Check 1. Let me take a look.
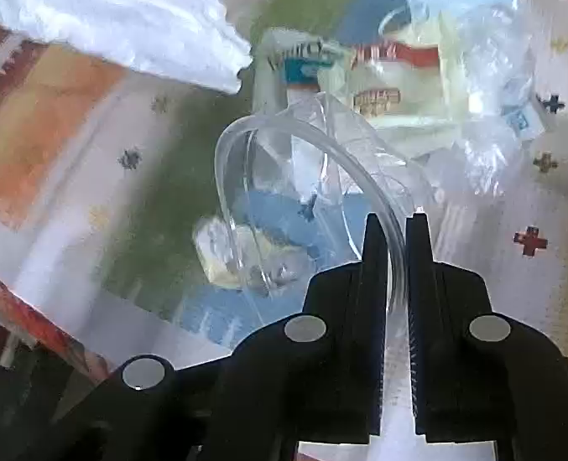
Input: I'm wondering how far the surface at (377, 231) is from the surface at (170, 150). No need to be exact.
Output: 14 in
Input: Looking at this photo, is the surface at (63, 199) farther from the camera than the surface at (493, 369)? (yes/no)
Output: yes
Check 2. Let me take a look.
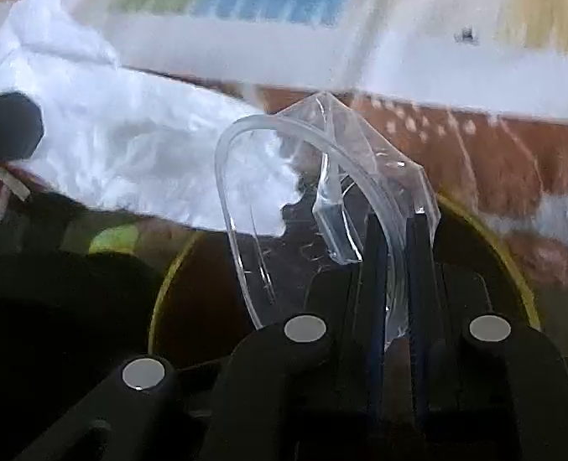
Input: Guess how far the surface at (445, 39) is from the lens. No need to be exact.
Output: 11 in
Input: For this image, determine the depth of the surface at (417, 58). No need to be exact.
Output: 11 in
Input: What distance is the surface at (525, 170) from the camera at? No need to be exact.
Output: 10 in
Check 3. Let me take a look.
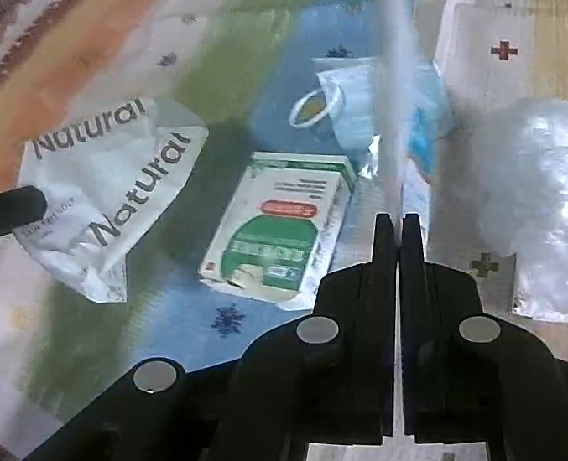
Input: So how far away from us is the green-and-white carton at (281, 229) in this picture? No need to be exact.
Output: 12 in
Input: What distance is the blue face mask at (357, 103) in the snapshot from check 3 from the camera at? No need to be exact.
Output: 13 in
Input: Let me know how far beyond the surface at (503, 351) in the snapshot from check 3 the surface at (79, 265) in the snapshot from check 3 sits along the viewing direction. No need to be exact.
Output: 8 in
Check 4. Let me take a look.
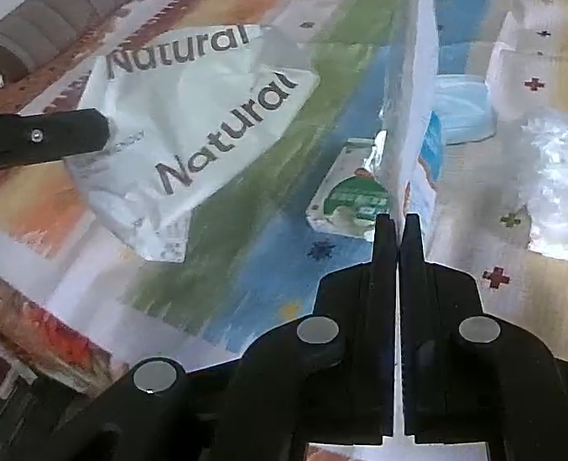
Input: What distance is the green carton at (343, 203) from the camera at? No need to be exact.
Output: 17 in
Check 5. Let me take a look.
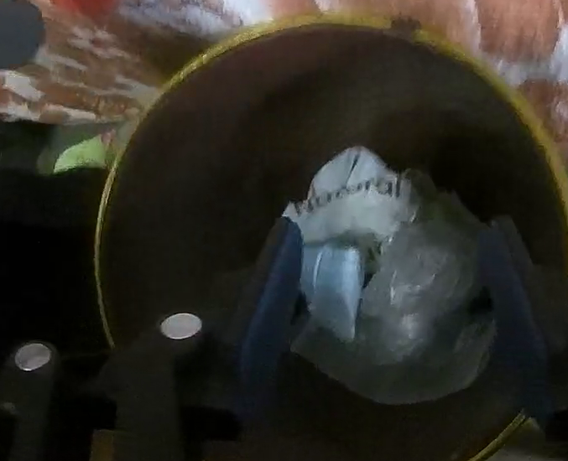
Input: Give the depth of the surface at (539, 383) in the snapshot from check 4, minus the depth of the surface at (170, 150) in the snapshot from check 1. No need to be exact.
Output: -15 in
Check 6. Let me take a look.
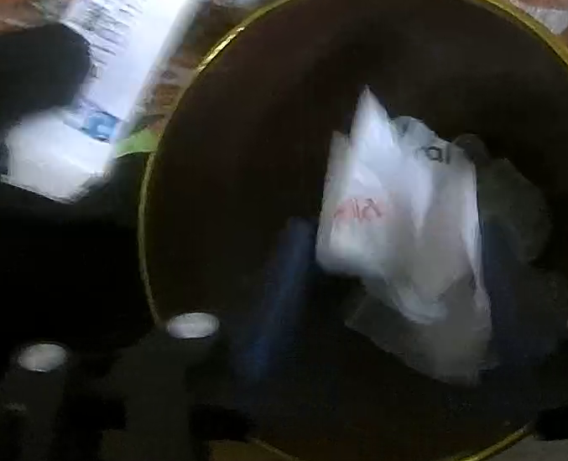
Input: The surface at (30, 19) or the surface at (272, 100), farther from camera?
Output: the surface at (30, 19)
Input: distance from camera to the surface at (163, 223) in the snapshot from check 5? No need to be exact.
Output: 13 in
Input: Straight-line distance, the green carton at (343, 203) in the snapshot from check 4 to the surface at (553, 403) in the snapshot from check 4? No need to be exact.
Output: 15 in
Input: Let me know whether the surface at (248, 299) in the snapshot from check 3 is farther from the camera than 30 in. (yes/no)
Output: no
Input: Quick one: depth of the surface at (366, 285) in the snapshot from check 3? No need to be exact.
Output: 4 in
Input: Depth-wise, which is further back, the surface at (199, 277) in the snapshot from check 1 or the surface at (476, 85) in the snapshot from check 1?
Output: the surface at (199, 277) in the snapshot from check 1
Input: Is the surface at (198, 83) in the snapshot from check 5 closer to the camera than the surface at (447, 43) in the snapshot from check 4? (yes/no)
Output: yes
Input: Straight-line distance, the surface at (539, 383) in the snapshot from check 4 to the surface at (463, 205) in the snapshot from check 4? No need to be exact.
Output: 15 in
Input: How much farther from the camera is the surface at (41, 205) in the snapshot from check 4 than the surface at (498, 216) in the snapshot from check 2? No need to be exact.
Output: 12 in
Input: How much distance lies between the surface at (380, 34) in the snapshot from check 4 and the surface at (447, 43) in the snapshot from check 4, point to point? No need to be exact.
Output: 4 in
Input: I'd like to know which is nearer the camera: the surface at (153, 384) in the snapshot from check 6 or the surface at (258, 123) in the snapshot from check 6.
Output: the surface at (153, 384) in the snapshot from check 6
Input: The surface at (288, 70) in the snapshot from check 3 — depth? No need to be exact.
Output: 17 in
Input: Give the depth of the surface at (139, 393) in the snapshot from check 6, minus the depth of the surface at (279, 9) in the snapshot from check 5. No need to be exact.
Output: -7 in
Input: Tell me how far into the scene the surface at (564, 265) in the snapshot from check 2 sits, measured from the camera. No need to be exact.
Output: 12 in
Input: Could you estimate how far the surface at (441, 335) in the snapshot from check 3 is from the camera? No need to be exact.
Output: 3 in
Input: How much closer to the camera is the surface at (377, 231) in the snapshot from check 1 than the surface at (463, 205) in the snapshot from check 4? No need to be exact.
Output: 12 in
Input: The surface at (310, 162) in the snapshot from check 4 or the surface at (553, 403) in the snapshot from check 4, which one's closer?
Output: the surface at (553, 403) in the snapshot from check 4
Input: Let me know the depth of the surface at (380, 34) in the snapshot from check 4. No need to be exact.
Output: 25 in
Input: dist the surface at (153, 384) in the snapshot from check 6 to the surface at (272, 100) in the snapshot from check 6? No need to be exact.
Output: 10 in
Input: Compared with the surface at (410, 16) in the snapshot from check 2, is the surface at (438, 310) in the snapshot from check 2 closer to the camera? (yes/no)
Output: yes
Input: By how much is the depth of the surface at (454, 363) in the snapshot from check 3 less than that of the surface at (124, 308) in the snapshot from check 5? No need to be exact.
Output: 8 in
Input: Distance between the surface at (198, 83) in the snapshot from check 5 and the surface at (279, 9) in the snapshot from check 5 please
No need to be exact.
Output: 3 in
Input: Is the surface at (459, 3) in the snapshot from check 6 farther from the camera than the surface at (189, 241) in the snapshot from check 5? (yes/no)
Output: no
